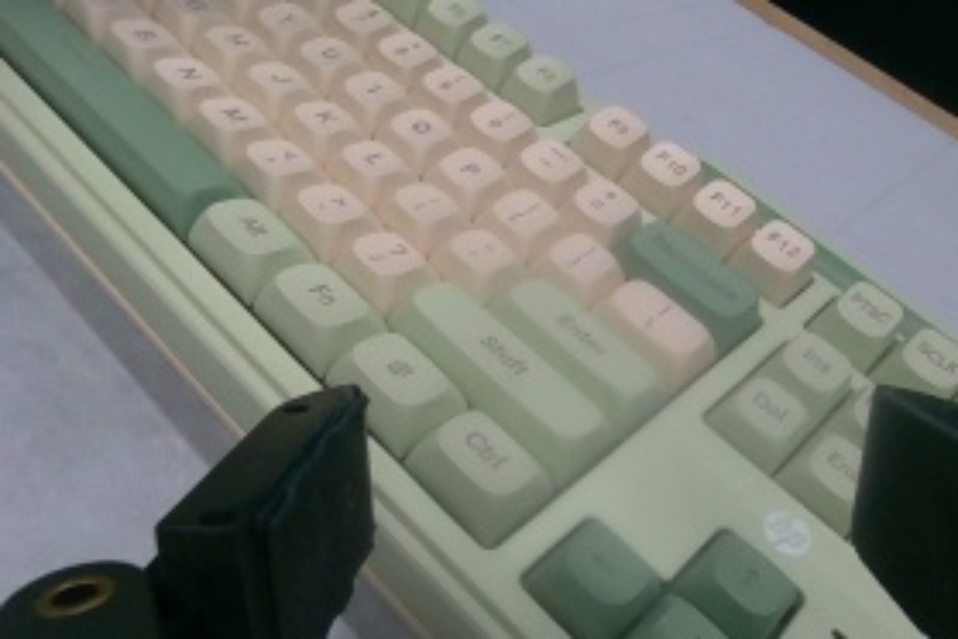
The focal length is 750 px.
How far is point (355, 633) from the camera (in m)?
0.14
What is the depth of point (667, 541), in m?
0.14
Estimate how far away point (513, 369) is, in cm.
14.7
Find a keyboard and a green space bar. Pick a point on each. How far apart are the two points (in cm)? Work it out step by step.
Keyboard: pixel (334, 180), depth: about 17.6 cm
Green space bar: pixel (128, 128), depth: about 16.3 cm
Difference in the image plane: about 4.2 cm
Depth difference = 17.6 - 16.3 = 1.3 cm
Total distance = sqrt(difference in the image plane^2 + depth difference^2) = sqrt(4.2^2 + 1.3^2) = 4.4 cm
